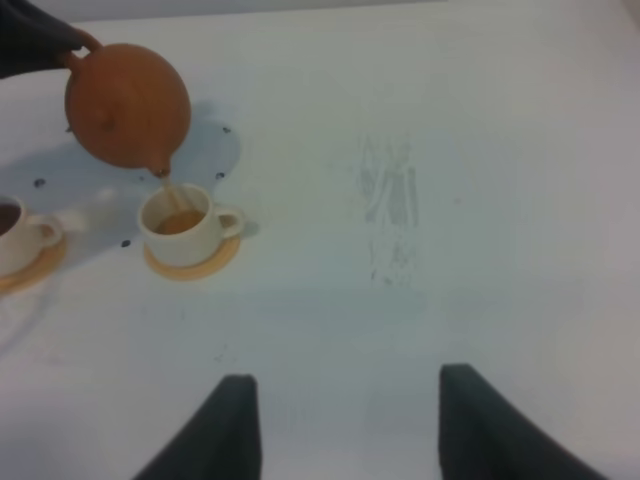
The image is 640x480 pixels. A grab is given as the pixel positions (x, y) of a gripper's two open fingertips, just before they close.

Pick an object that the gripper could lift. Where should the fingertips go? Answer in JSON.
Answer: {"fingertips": [[156, 279], [220, 200]]}

